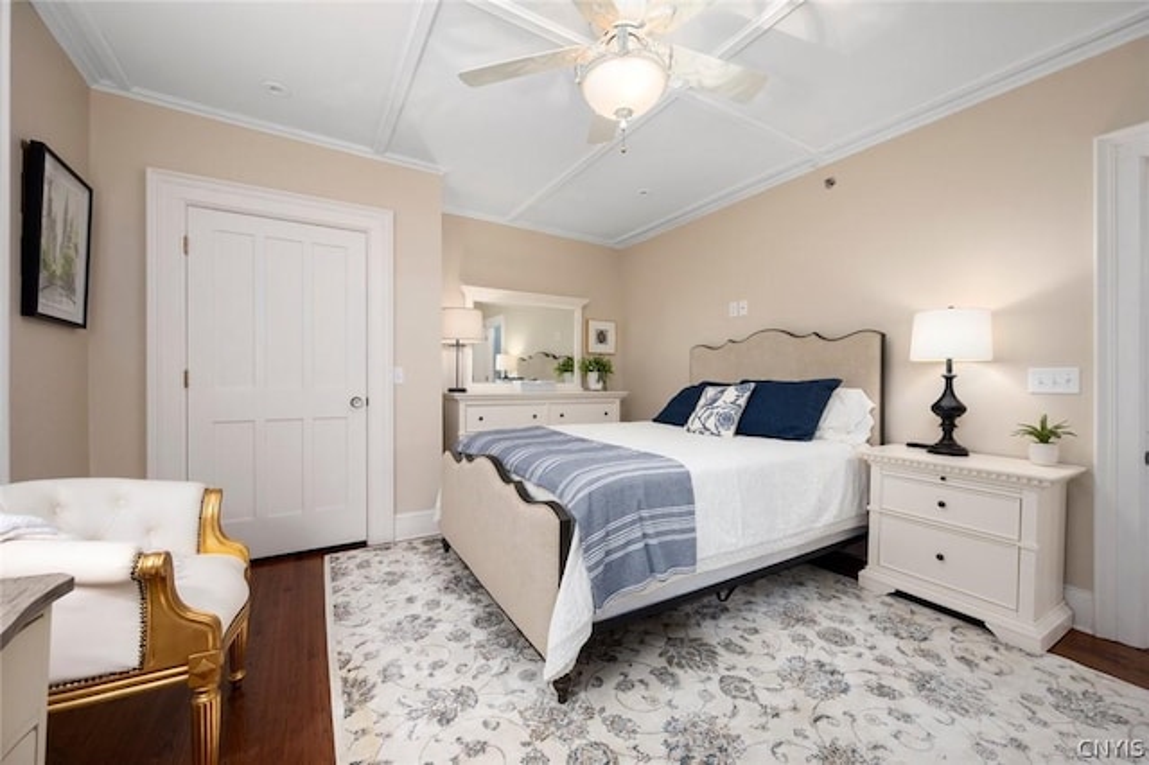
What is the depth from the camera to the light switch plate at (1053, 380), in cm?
210.7
